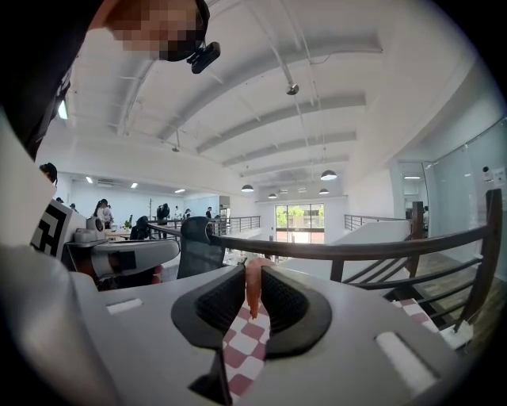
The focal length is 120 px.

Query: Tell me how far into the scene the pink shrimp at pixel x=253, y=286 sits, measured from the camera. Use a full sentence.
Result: From the viewpoint of this photo, the pink shrimp at pixel x=253, y=286 is 0.3 ft away.
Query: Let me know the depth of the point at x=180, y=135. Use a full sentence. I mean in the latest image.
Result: Measured from the camera, the point at x=180, y=135 is 10.0 ft away.
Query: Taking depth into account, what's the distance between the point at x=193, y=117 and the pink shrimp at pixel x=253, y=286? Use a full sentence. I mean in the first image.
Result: The distance of the point at x=193, y=117 from the pink shrimp at pixel x=253, y=286 is about 11.2 ft.
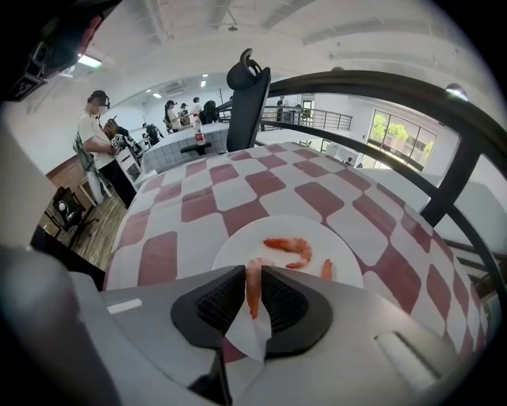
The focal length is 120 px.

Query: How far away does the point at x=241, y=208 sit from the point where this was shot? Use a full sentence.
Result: In this image, the depth of the point at x=241, y=208 is roughly 0.6 ft.
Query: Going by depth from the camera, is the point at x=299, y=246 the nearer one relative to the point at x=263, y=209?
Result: Yes.
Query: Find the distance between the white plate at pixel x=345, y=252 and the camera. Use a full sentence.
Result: Looking through the camera, the white plate at pixel x=345, y=252 is about 0.4 ft away.
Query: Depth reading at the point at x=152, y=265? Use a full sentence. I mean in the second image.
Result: Relative to the camera, the point at x=152, y=265 sits at a depth of 0.4 ft.
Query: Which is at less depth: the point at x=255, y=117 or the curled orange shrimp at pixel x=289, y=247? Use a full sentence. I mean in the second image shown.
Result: Of the point at x=255, y=117 and the curled orange shrimp at pixel x=289, y=247, the lower depth value goes to the curled orange shrimp at pixel x=289, y=247.
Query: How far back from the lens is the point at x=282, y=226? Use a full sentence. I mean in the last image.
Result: The estimated depth of the point at x=282, y=226 from the camera is 0.5 ft.
